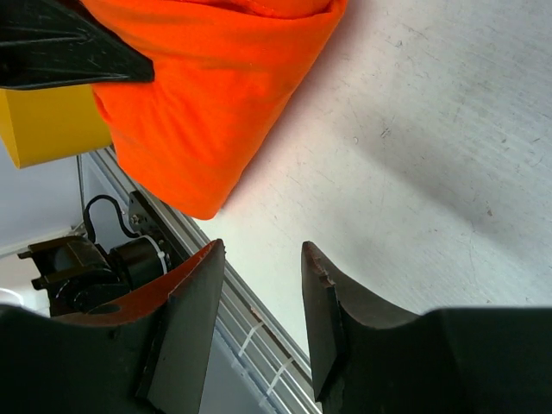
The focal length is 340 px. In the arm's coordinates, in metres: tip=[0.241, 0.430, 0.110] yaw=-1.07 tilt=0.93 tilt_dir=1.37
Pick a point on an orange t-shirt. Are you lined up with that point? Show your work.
Orange t-shirt: pixel (230, 59)
Going straight down, the gripper lands at: (371, 205)
Offset right in the image ≈ -0.028 m
Offset up in the image ≈ 0.079 m
Image right, in the arm's axes = (cos(yaw), sin(yaw)) = (cos(-1.07), sin(-1.07)) = (0.480, -0.877)
Image up, in the arm's axes = (-sin(yaw), cos(yaw)) = (0.877, 0.480)
Move = offset right × image right + offset up × image up = -0.028 × (0.480, -0.877) + 0.079 × (0.877, 0.480) = (0.056, 0.062) m
Target = tip + move = (0.241, 0.430) + (0.056, 0.062) = (0.297, 0.492) m
Length of the move = √(0.056² + 0.062²) = 0.084 m
Lined up (within 0.02 m)? 0.084 ≥ 0.02, so no
